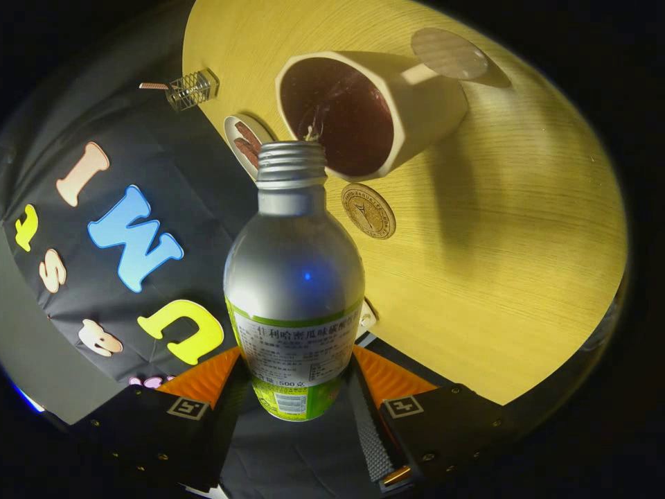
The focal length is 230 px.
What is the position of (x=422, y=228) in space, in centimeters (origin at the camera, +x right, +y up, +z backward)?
(11.5, 3.1, -27.4)

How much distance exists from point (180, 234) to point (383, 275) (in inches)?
24.32

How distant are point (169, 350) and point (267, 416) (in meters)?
0.565

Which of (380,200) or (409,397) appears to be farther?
(380,200)

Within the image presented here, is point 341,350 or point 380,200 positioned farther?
point 380,200

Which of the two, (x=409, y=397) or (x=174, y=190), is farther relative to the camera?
(x=174, y=190)

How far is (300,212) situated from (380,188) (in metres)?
0.224

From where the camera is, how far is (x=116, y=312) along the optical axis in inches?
20.94

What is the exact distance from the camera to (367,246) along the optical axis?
1.356 feet

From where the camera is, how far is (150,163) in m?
0.516

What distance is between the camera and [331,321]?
3.33 inches

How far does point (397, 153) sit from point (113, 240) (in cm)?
86.9

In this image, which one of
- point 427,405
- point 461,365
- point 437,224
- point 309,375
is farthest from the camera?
point 461,365

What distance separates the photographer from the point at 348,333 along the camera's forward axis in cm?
9.8

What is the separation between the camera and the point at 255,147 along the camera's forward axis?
0.398 m

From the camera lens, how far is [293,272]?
0.252 ft

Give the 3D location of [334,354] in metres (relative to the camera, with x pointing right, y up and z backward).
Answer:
(0.003, -0.056, -0.096)

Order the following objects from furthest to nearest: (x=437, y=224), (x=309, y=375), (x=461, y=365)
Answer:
(x=461, y=365) > (x=437, y=224) > (x=309, y=375)

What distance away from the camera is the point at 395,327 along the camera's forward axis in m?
0.524

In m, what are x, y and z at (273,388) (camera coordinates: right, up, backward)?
(-0.029, -0.087, -0.099)

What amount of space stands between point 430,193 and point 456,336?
32.2cm

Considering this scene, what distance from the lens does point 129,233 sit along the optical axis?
0.528m

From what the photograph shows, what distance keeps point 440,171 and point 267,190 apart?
0.187 metres
